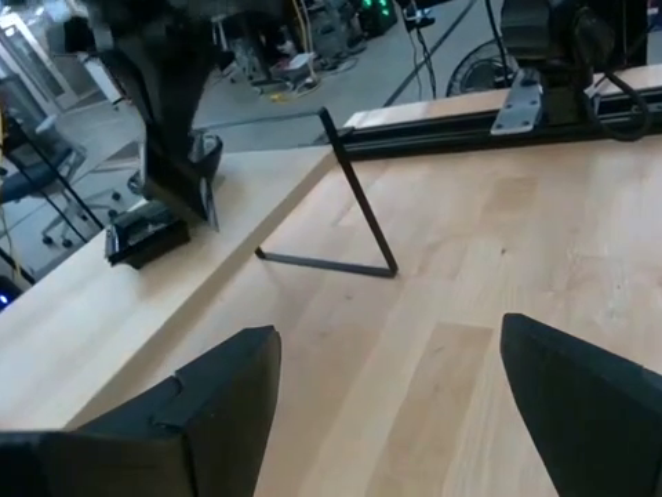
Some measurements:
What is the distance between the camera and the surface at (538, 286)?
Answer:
364 millimetres
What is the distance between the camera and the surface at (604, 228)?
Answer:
385 millimetres
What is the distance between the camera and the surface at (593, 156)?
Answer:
470 millimetres
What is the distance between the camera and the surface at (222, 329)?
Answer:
488 millimetres
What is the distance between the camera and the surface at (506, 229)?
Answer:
433 millimetres
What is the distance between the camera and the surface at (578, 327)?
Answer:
319 millimetres
